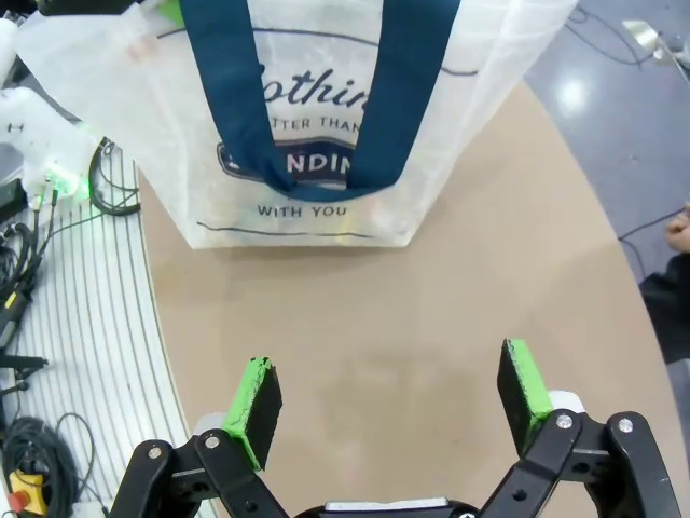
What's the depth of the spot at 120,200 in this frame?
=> 58.0 cm.
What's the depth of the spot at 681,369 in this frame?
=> 115.1 cm.
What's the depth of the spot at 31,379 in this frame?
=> 49.6 cm.
